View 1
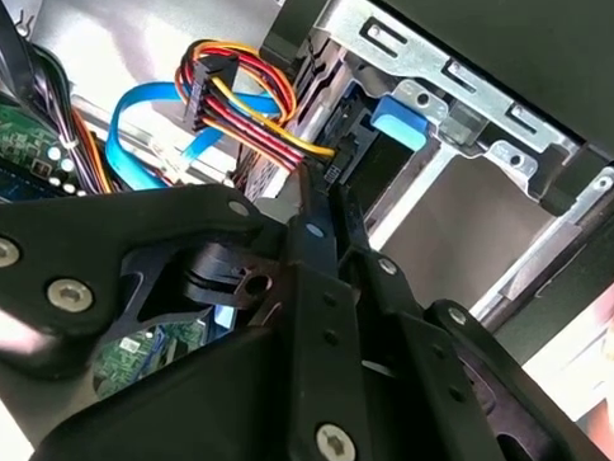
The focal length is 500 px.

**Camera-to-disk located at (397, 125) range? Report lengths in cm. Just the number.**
14.4

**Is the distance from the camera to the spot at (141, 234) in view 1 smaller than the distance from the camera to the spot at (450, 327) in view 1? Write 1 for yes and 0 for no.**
1

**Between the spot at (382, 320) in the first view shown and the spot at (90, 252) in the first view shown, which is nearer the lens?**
spot at (90, 252) in the first view shown

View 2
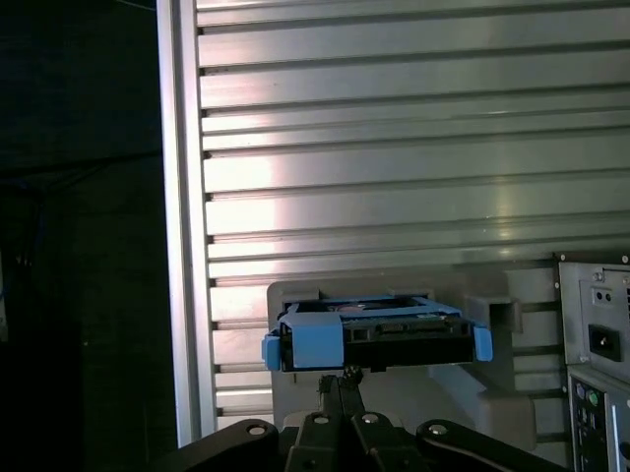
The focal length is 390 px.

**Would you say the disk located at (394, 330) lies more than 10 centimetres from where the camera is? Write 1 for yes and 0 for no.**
1

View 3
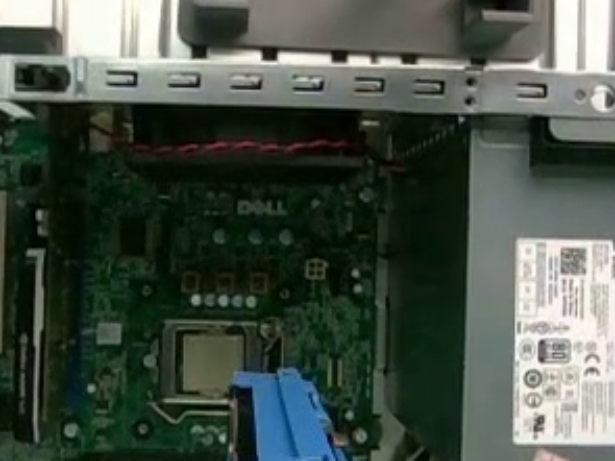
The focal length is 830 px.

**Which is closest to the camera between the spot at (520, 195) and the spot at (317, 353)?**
spot at (520, 195)

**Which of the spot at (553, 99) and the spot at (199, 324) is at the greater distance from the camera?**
spot at (199, 324)

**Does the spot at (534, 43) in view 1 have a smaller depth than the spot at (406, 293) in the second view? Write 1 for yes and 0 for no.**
1

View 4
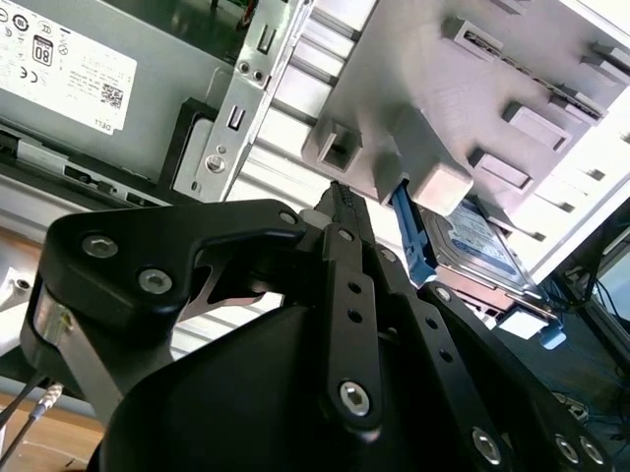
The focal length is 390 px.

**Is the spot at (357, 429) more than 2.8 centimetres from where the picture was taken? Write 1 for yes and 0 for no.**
1

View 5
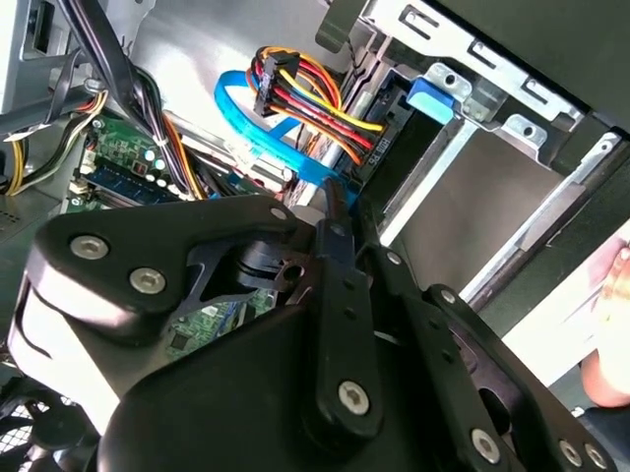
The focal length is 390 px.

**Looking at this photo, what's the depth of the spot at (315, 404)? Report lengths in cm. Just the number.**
6.3

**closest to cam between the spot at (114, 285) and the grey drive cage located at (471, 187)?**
spot at (114, 285)

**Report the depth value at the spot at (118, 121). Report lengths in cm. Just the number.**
29.0

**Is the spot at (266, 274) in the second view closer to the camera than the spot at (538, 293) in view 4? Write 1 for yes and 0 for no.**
0

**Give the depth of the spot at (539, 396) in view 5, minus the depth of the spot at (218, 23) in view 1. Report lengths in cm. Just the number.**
-18.6

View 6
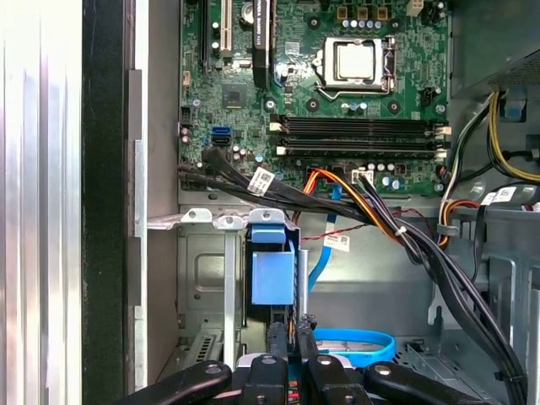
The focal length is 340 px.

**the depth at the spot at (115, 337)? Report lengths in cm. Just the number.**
14.7

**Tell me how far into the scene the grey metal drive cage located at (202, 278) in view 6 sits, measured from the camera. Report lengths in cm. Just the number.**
31.8

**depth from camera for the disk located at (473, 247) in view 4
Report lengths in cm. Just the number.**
28.5

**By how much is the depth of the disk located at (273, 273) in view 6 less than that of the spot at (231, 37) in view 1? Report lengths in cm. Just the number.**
11.9

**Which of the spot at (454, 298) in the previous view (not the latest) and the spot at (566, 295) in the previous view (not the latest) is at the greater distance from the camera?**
spot at (566, 295) in the previous view (not the latest)

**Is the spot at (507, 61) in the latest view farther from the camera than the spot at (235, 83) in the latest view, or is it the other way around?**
spot at (235, 83) in the latest view

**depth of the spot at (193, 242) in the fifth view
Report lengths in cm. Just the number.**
8.9

